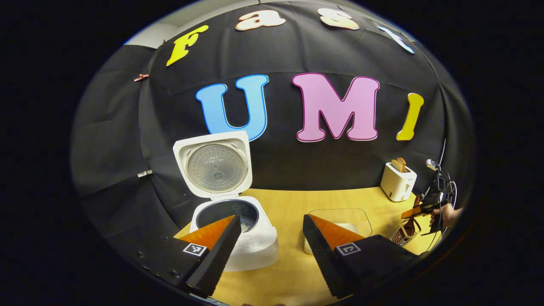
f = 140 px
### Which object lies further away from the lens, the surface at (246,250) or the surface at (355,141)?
The surface at (355,141)

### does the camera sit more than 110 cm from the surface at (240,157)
No

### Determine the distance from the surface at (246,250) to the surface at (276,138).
46.6 cm

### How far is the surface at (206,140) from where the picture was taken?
36.1 cm

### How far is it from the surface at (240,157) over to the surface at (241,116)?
21.3 cm

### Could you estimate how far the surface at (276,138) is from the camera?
55.8 cm

